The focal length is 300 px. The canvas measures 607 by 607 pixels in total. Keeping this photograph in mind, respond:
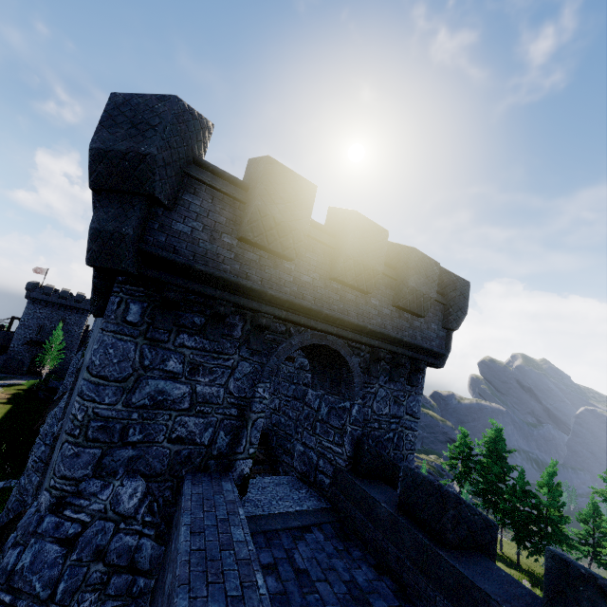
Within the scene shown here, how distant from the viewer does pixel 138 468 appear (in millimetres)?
5594

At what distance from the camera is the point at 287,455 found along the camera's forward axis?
12820 mm

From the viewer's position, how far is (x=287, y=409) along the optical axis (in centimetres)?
1374

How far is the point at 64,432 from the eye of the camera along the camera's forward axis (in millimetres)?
5301

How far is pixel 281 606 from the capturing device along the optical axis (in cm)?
458

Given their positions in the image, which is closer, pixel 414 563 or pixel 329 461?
pixel 414 563

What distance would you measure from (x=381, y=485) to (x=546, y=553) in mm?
4163

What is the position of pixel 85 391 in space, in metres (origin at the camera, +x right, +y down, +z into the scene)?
(-3.82, 1.54, 5.32)

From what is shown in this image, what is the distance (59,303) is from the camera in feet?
197

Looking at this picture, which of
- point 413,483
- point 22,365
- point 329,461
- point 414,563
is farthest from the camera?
point 22,365

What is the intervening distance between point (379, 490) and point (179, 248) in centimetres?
705

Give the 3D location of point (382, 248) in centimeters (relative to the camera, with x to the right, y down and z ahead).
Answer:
(212, -149, 814)

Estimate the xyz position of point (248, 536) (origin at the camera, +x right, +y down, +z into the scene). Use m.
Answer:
(-0.80, 3.36, 4.38)

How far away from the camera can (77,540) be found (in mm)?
4770

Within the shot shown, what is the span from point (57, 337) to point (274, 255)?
212 ft

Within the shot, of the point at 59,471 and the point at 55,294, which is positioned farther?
the point at 55,294

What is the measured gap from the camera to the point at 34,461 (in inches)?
432

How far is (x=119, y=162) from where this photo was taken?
516cm

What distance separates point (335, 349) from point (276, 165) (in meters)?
4.80

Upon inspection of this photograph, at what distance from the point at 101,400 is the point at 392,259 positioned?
8.22m

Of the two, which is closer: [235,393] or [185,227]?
[185,227]

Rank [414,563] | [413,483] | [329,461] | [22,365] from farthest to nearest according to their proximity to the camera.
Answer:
[22,365]
[329,461]
[413,483]
[414,563]

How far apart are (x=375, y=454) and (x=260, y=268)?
571 centimetres
